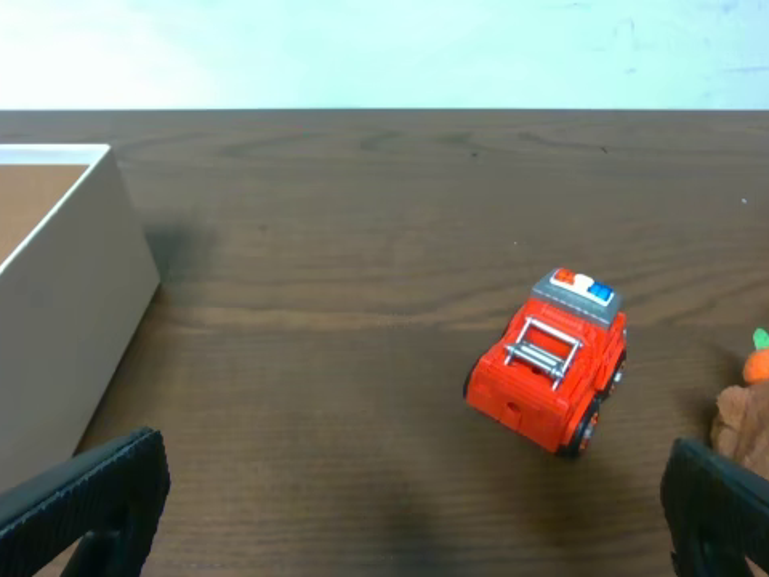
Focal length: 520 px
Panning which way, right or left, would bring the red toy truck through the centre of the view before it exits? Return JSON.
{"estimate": "right"}

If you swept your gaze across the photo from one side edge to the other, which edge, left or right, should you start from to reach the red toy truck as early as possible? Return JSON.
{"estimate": "right"}

